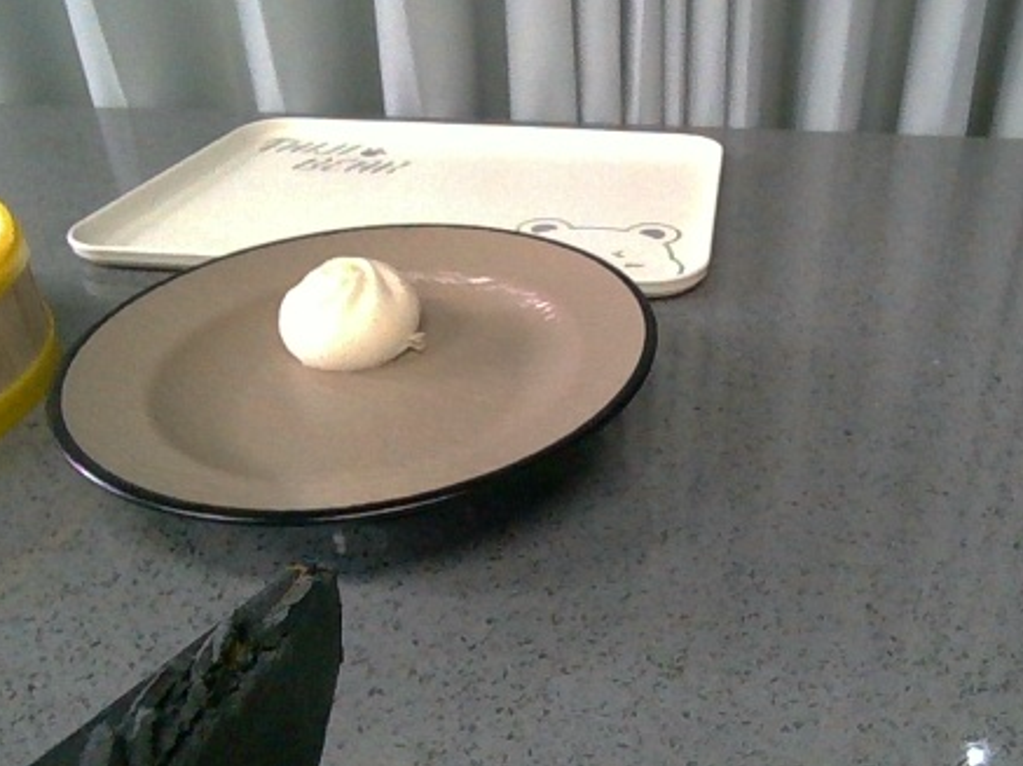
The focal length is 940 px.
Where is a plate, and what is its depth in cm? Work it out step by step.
Position in the image: (183, 406)
Opposite edges: (51, 402), (654, 345)
Size in the image = √((654 − 51)² + (402 − 345)²) = 606 px
True size ≈ 21.5 cm
Depth = focal length × true size / size in the image = 940 × 21.5 / 606 = 33.3 cm
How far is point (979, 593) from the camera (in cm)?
31.1
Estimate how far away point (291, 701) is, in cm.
8.7
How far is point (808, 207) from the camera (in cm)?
63.1
